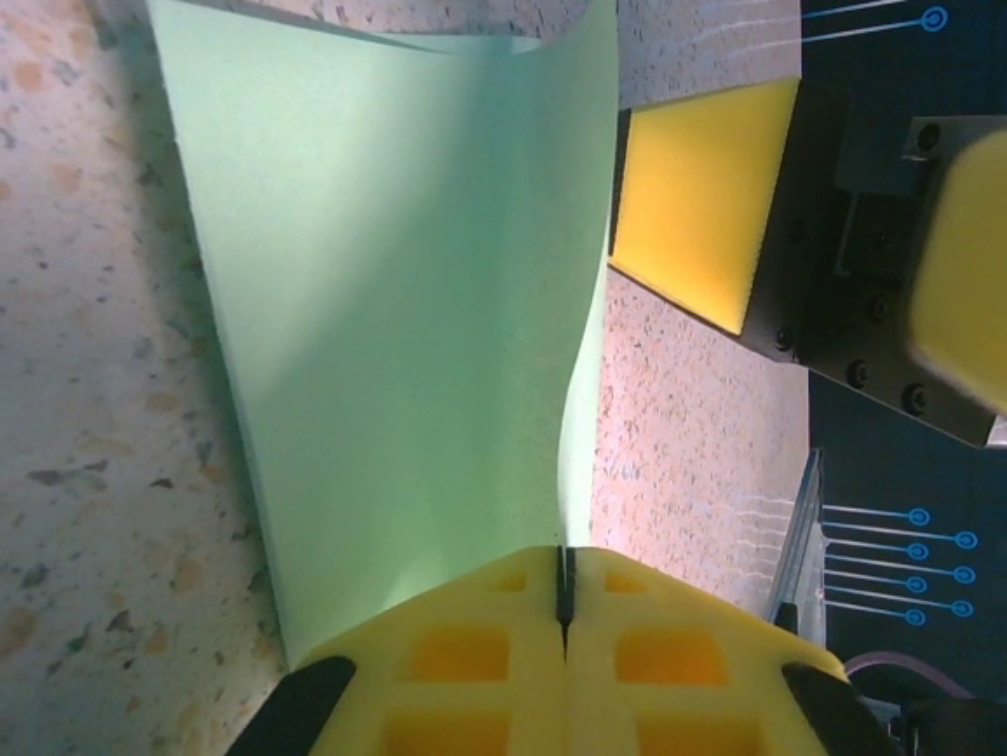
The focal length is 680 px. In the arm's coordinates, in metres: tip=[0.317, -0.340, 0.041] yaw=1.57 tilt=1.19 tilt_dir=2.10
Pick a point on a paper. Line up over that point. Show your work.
Paper: pixel (401, 197)
Going straight down, the gripper lands at: (401, 557)
Error right in the image ≈ -0.003 m
Error up in the image ≈ 0.056 m
Image right, in the arm's axes = (cos(yaw), sin(yaw)) = (cos(1.57), sin(1.57)) = (0.001, 1.000)
Image up, in the arm's axes = (-sin(yaw), cos(yaw)) = (-1.000, 0.001)
Move = error right · image right + error up · image up = -0.003 · (0.001, 1.000) + 0.056 · (-1.000, 0.001) = (-0.056, -0.003) m
Target = tip + move = (0.317, -0.340) + (-0.056, -0.003) = (0.261, -0.343) m
Length of the move = √((-0.056)² + (-0.003)²) = 0.056 m
Already lined up (within 0.02 m)? 0.056 ≥ 0.02, so no
